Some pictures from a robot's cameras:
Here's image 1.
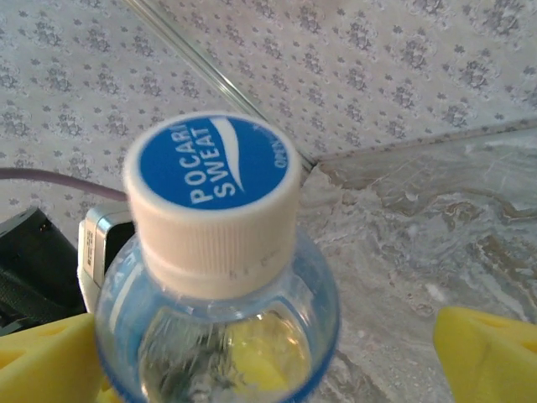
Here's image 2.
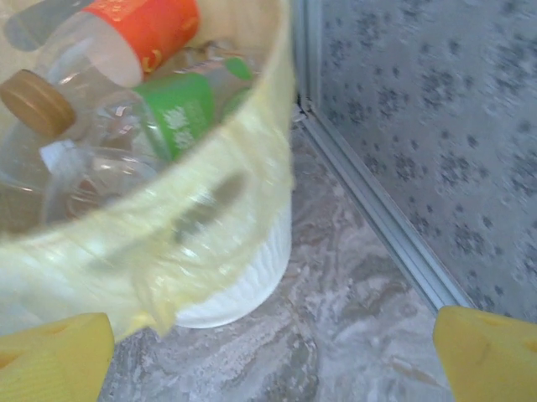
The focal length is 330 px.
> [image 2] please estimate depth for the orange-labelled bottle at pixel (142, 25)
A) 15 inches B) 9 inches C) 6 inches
B
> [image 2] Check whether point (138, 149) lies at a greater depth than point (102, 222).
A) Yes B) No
A
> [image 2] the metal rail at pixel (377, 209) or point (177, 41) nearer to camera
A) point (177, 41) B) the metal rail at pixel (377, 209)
A
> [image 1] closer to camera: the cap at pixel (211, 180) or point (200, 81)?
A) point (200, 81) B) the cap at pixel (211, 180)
B
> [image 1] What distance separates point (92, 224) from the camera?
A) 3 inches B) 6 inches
B
